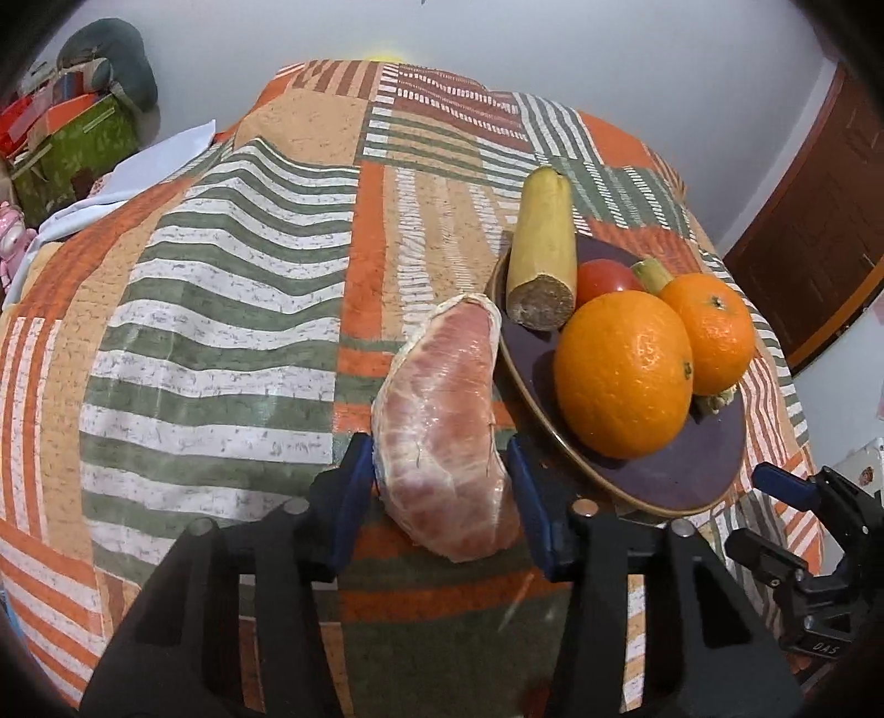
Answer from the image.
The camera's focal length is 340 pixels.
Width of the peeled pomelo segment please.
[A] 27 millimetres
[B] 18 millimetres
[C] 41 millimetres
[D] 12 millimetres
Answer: C
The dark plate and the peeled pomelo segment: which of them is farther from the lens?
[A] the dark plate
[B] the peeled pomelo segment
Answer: A
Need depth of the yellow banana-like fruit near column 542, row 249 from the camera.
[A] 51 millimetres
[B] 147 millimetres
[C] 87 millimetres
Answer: B
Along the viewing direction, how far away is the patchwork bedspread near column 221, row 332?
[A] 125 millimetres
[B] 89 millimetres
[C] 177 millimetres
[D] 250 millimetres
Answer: A
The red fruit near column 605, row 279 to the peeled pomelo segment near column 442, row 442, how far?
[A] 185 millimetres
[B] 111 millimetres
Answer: B
